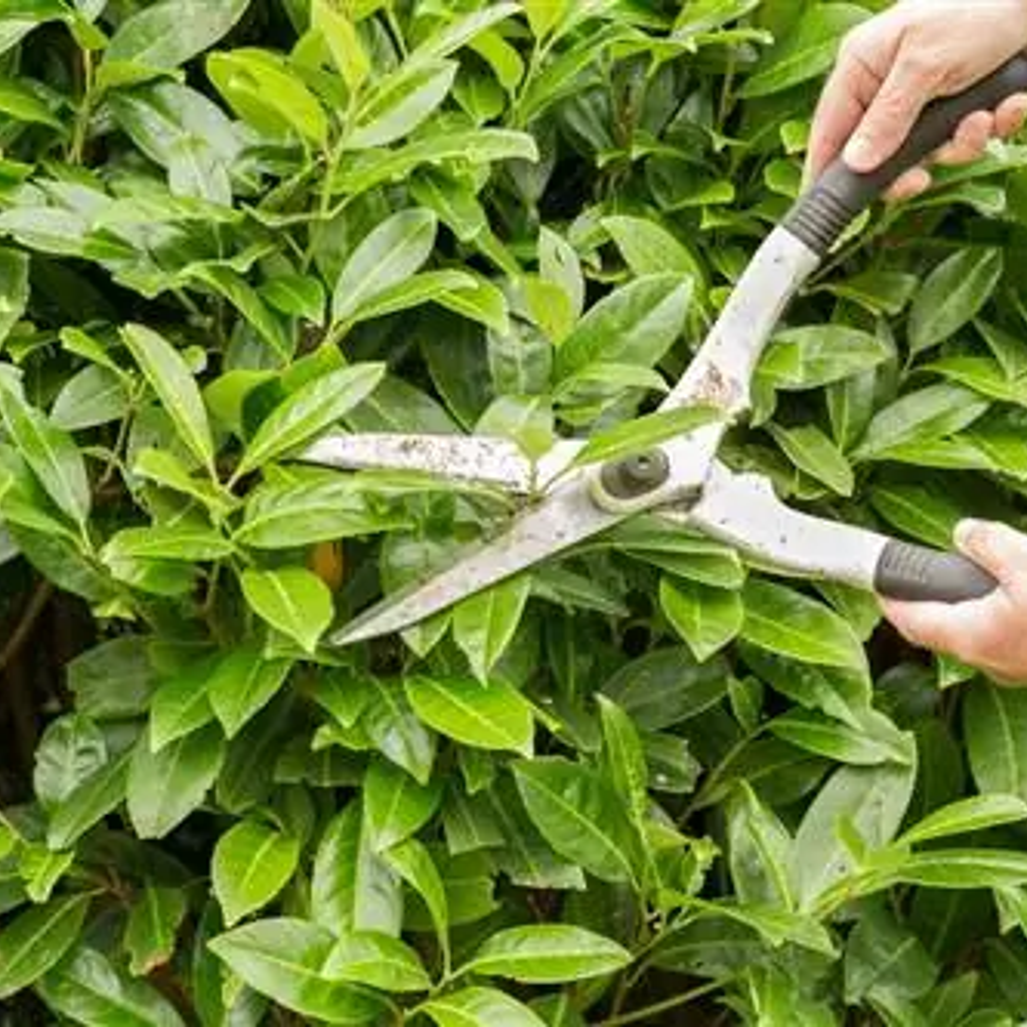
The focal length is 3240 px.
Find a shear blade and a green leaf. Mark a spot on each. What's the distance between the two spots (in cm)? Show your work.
Shear blade: at (491, 559), depth ~ 163.9 cm
Green leaf: at (976, 871), depth ~ 163.1 cm
Offset across the image ~ 28.9 cm
Depth offset = 163.9 - 163.1 = 0.8 cm
Straight-line distance = sqrt(offset across the image**2 + depth offset**2) = sqrt(28.9**2 + 0.8**2) = 28.9 cm
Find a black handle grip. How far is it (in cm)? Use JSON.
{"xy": [917, 146], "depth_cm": 179.4}
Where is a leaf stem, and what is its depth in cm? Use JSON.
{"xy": [664, 1003], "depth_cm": 168.5}
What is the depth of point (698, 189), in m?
1.863
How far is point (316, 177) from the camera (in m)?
1.746
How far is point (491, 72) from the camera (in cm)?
184.1
